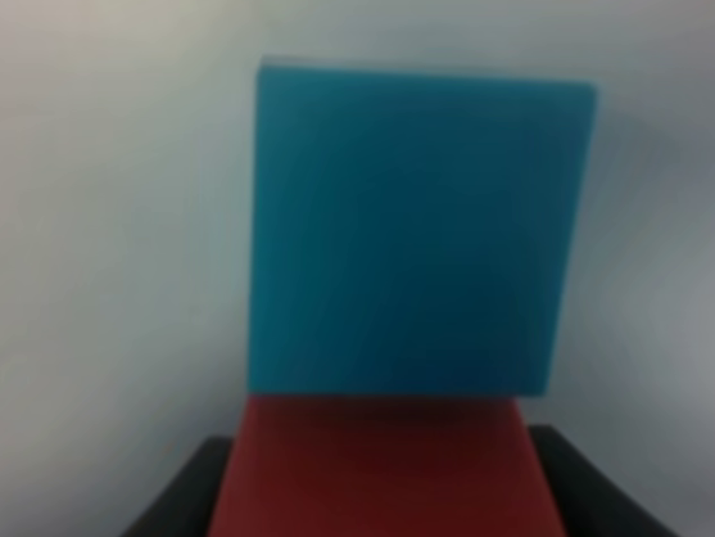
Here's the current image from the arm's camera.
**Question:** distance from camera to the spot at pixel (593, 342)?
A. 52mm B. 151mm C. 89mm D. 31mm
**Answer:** B. 151mm

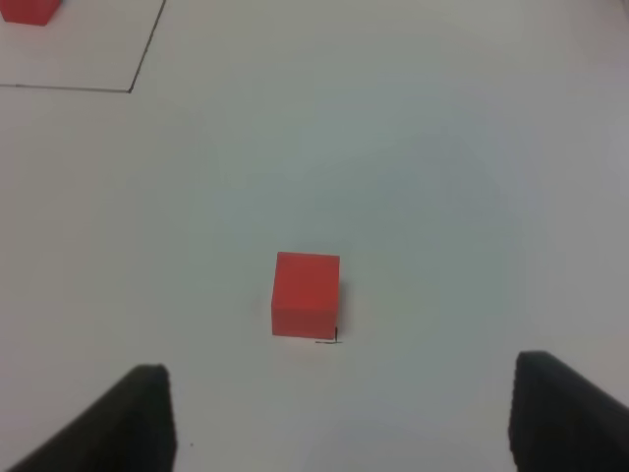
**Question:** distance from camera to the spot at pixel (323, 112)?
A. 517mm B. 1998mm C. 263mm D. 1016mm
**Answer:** A. 517mm

